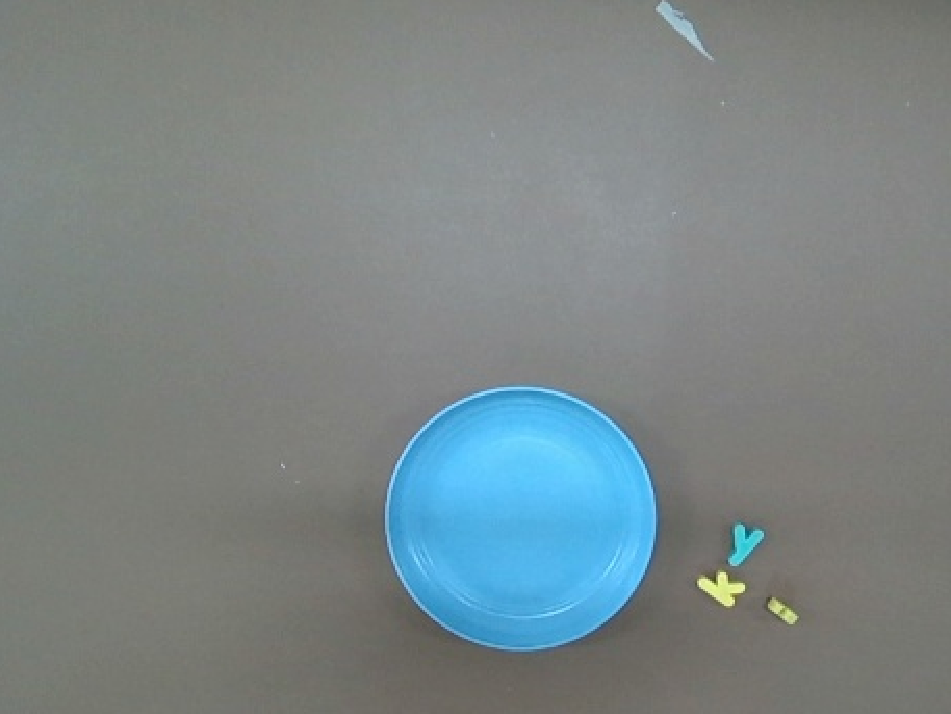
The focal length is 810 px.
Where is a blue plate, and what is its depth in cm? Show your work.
Pixel: (519, 494)
Edges: (386, 519), (654, 519)
Span in pixels = 654 − 386 = 268 px
Real span ≈ 19.6 cm
Depth = focal length × real span / span in pixels = 810 × 19.6 / 268 = 59.2 cm
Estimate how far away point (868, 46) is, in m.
0.576
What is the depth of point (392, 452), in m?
0.605
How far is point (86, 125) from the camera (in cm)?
56.9
